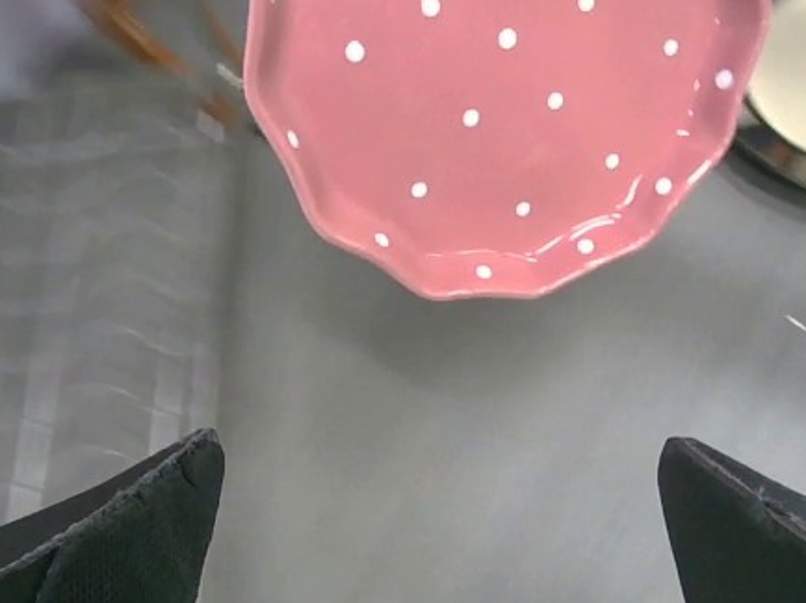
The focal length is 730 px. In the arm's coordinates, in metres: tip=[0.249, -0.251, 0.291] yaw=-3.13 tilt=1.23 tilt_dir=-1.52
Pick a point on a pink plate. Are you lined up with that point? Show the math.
Pink plate: pixel (493, 91)
Where the gripper would land if lowered vertically: (505, 556)
Error right in the image ≈ 0.007 m
Error up in the image ≈ 0.161 m
Image right, in the arm's axes = (cos(yaw), sin(yaw)) = (cos(-3.13), sin(-3.13)) = (-1.000, -0.012)
Image up, in the arm's axes = (-sin(yaw), cos(yaw)) = (0.012, -1.000)
Move = error right × image right + error up × image up = 0.007 × (-1.000, -0.012) + 0.161 × (0.012, -1.000) = (-0.005, -0.161) m
New position = tip + move = (0.249, -0.251) + (-0.005, -0.161) = (0.244, -0.412) m
Distance to move = √((-0.005)² + (-0.161)²) = 0.161 m
Lined up (within 0.02 m)? 0.161 ≥ 0.02, so no
